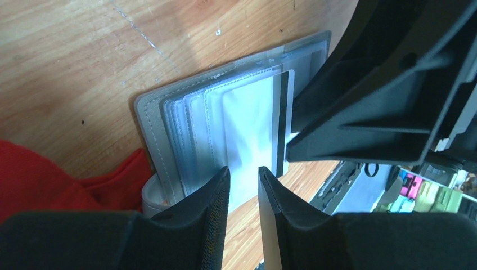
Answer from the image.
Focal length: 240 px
Prompt: How much do the fingers need to go left or right to get in line with the red cloth located at (x=39, y=188) (inches)? Leave out the unit. Use signs: + is left.
Response: 2.4

Prompt: Estimate how far from the lens the red cloth located at (x=39, y=188) is. In inches, please. Leave out the unit.
Response: 2.9

